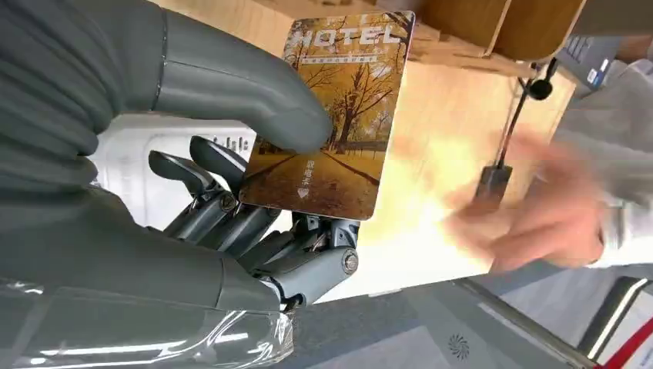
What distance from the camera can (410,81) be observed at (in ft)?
0.92

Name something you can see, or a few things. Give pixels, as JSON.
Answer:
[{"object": "card", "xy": [336, 115]}]

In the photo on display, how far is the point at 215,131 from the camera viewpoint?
19.4cm

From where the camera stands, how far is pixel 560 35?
0.15 meters

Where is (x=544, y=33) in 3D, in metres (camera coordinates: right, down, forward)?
(0.106, -0.075, 0.161)

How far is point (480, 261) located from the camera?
1.756ft

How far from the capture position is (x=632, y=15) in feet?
0.84

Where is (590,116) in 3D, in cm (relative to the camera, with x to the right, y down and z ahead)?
(38.2, -10.2, 47.9)

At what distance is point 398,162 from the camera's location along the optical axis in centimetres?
31.0

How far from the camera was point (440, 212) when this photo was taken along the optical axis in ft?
1.29

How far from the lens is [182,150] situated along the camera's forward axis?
0.19 meters

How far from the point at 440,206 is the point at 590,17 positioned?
0.721 feet
